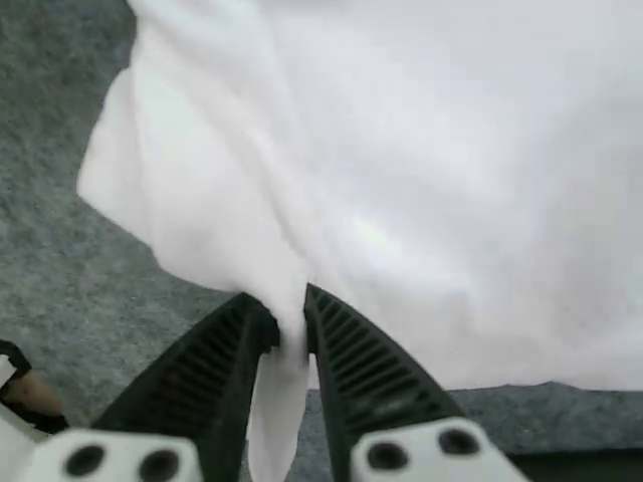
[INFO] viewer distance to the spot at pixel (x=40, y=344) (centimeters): 19.7
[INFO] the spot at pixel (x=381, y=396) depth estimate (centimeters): 8.9
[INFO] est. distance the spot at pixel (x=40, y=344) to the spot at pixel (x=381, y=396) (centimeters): 17.0
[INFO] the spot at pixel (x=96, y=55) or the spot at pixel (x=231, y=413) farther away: spot at pixel (x=96, y=55)
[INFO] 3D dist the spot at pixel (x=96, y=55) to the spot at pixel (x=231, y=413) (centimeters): 11.0
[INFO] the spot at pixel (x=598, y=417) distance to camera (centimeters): 19.2
